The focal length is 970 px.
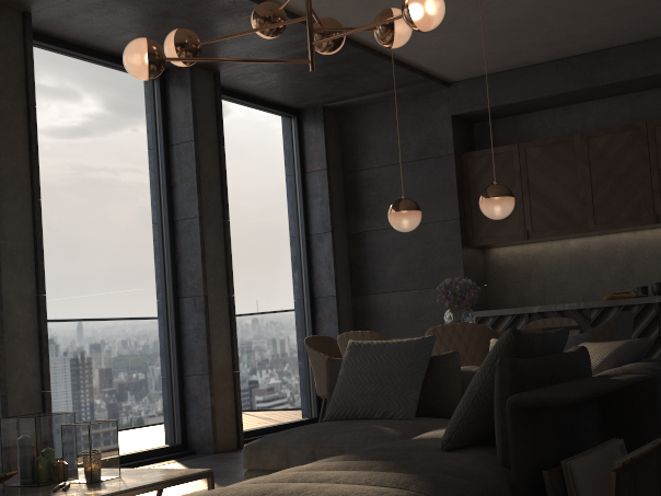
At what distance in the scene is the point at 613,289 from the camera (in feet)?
27.7

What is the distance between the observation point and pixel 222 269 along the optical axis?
767cm

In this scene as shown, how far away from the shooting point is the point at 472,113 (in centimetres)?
881

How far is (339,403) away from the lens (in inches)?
191

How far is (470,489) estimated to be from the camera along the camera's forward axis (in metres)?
2.75

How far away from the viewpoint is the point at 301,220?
361 inches

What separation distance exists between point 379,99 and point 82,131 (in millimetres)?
3134

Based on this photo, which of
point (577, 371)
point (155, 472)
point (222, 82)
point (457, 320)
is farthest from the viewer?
point (222, 82)

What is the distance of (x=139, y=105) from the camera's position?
7.47 m

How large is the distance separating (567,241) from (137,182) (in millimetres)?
3861

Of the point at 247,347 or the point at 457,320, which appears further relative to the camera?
the point at 247,347

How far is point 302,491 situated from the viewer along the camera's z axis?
2.63 m

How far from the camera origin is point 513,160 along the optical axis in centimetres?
862

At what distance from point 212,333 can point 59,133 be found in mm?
1884

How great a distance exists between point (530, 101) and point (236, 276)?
9.80 ft

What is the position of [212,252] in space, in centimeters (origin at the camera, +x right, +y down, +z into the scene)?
(-92, 4, 759)

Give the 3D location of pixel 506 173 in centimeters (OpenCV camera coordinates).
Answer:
(158, -67, 866)

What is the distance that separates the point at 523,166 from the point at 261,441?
482 cm

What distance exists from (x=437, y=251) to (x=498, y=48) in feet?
6.38

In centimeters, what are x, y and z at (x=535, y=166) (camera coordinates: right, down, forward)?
(181, -71, 851)

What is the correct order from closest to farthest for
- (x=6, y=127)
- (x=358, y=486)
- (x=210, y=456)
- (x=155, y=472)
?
(x=358, y=486) < (x=155, y=472) < (x=6, y=127) < (x=210, y=456)

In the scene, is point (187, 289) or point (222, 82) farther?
point (222, 82)

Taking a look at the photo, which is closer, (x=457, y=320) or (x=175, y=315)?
(x=457, y=320)
